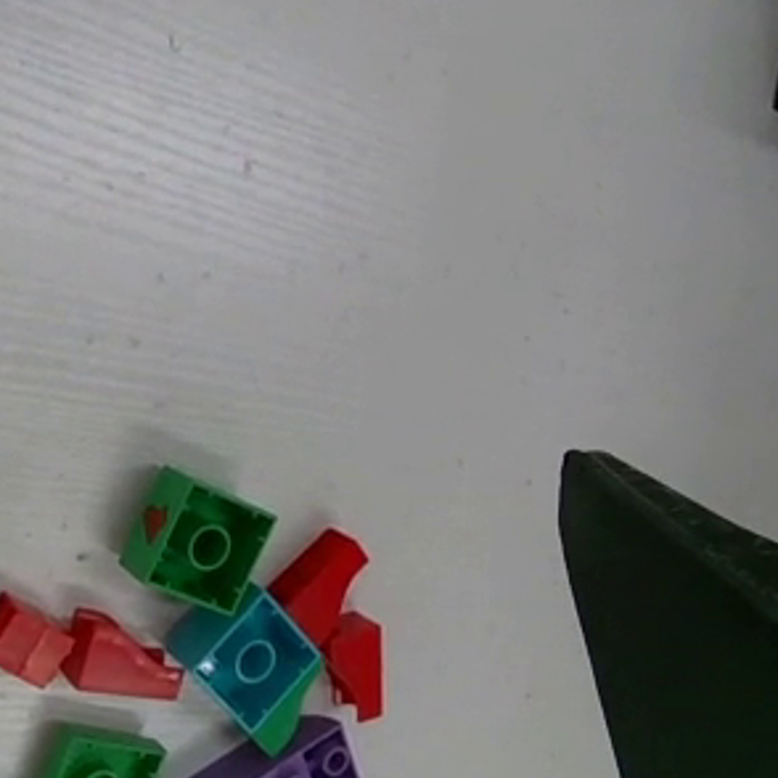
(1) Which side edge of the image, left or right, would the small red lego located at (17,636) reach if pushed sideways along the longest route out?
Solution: right
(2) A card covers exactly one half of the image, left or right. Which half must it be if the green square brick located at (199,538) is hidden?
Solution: left
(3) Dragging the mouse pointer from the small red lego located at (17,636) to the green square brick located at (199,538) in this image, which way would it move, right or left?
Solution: right
